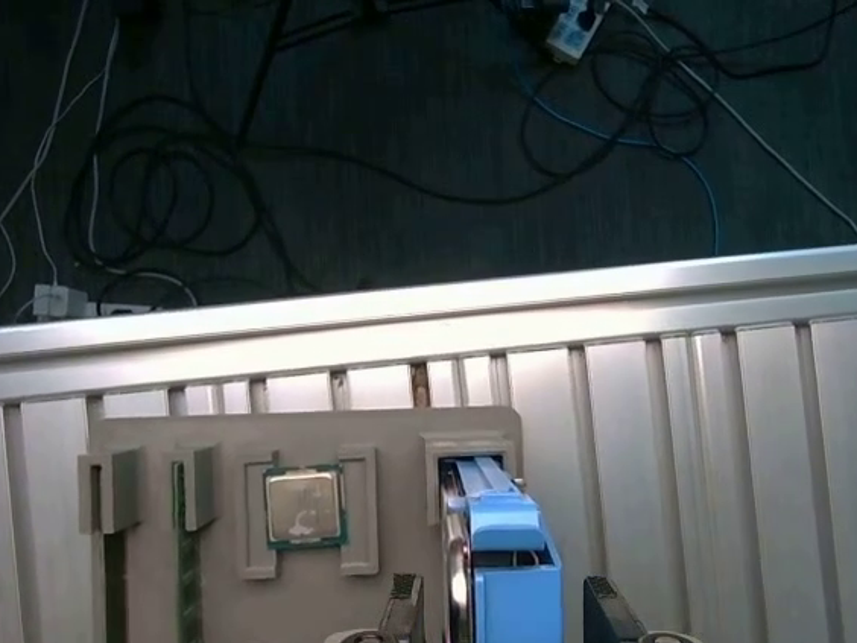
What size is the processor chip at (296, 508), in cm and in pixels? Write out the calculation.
Actual span ≈ 3.5 cm
Edge pixels: (266, 510), (342, 505)
Span in pixels = √((342 − 266)² + (510 − 505)²) = 76 px
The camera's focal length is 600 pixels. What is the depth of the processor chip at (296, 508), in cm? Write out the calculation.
Depth = focal length × actual span ÷ span in pixels = 600 × 3.5 ÷ 76 = 27.6 cm
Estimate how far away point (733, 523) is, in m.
0.304
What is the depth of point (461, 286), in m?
0.301
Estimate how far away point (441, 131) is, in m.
1.130
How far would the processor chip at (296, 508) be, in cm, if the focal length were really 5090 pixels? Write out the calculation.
Depth = focal length × actual span ÷ span in pixels = 5090 × 3.5 ÷ 76 = 234.4 cm
